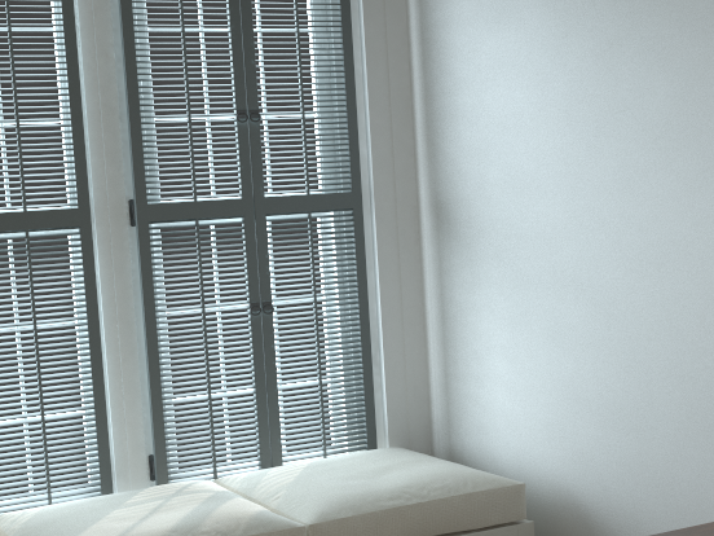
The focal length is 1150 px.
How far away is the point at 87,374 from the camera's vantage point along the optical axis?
3.84 meters

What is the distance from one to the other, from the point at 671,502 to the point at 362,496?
89 centimetres

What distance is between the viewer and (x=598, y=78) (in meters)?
3.43

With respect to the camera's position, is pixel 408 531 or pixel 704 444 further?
pixel 408 531

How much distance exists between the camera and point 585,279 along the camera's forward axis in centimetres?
354

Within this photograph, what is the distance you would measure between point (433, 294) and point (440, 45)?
89cm

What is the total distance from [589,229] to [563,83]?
452 millimetres

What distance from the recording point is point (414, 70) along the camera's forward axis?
4298 mm

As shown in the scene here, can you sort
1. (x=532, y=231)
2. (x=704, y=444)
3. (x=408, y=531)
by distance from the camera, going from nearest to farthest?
1. (x=704, y=444)
2. (x=408, y=531)
3. (x=532, y=231)

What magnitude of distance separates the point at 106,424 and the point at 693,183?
77.9 inches

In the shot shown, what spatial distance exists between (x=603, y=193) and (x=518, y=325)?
0.61m

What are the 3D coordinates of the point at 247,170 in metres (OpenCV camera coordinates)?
(-0.38, -0.34, 4.01)

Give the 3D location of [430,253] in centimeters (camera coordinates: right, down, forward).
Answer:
(27, -5, 430)

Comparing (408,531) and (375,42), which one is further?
(375,42)

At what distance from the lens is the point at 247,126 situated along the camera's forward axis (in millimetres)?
4007

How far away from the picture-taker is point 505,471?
397 cm

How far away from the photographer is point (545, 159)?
3.67 metres

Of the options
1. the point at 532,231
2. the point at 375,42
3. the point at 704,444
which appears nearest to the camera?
the point at 704,444

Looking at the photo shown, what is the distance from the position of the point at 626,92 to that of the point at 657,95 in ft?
0.40

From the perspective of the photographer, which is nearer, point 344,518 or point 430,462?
point 344,518

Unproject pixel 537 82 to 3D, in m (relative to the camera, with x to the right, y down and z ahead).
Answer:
(0.56, -0.58, 3.68)

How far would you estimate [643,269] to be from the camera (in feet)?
10.9

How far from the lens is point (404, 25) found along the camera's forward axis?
4319 mm
